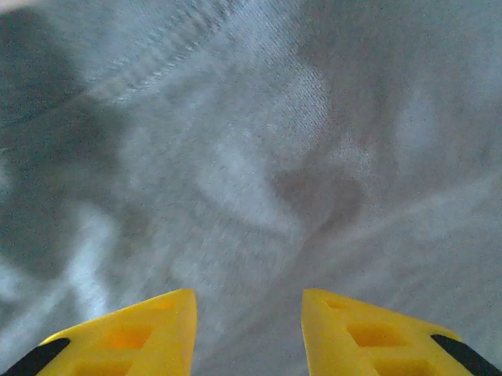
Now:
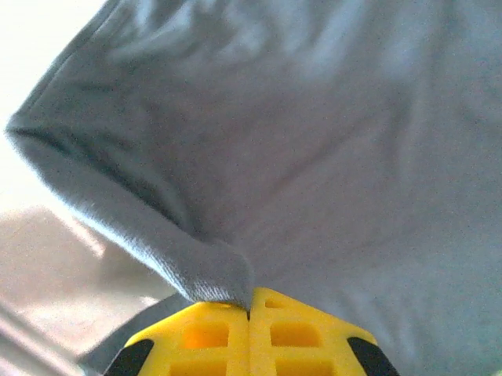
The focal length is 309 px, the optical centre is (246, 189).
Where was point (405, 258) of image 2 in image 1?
out of view
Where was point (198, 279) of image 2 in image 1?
moved
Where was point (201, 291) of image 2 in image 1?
moved
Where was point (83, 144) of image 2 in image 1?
out of view
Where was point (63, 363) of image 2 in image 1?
out of view
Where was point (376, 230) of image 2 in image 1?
out of view
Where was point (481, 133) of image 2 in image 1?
[410, 296]
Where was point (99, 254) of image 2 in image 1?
out of view
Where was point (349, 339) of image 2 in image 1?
on the gripper
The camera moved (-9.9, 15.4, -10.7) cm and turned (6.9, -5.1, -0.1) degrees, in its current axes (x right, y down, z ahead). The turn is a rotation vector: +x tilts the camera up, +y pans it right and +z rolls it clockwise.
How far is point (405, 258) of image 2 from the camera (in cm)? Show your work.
Same point in image 1: out of view, so can't triangulate
Depth by eye ≈ 31.6 cm
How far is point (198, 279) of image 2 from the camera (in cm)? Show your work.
Same point in image 1: it moved, so can't triangulate
Depth by eye ≈ 8.7 cm
